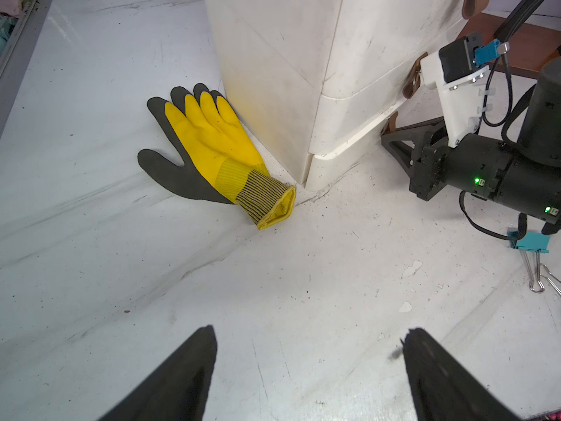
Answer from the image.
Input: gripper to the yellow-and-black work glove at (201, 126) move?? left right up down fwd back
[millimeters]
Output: 149 to the left; 36 up; 261 forward
